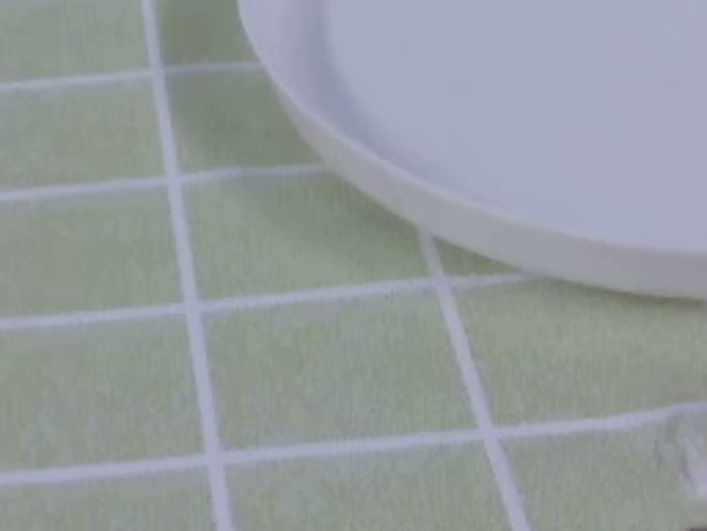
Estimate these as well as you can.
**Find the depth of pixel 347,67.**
Approximately 37.5 cm

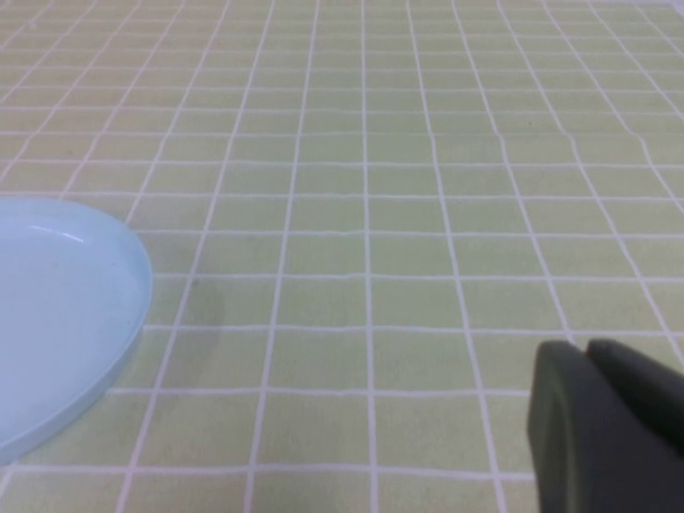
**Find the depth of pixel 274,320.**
Approximately 32.5 cm

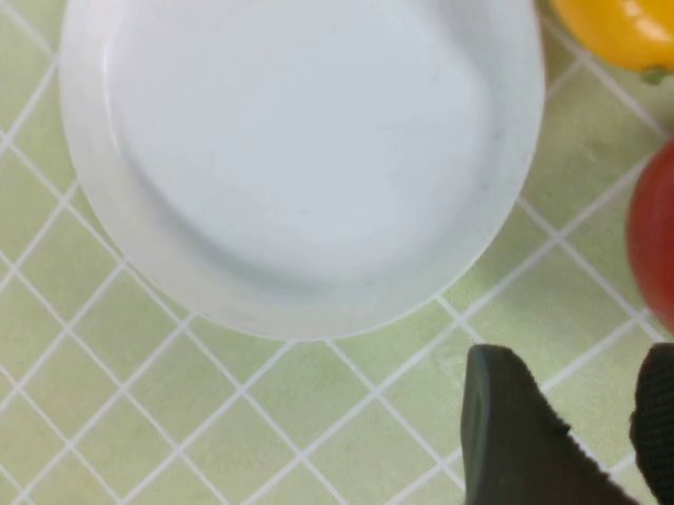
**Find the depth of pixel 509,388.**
Approximately 9.7 cm

